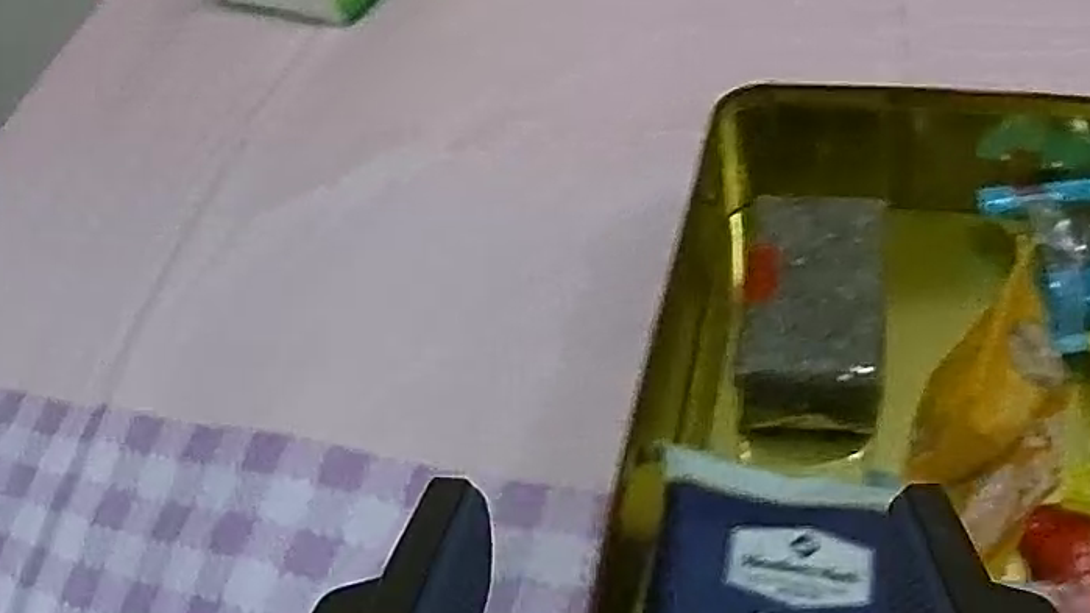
> Suppose the picture is spun 180°: on which side of the orange packet located at (x=998, y=429) does the grey bar land, left or right?
Right.
> Copying the photo's arrangement of the orange packet located at (x=998, y=429) and the grey bar onto a shelf, which side would the orange packet located at (x=998, y=429) occupy, right or left?
Right.
> Rotating the picture 90 degrees counterclockwise, which would sit farther left, the orange packet located at (x=998, y=429) or the grey bar?
The grey bar.
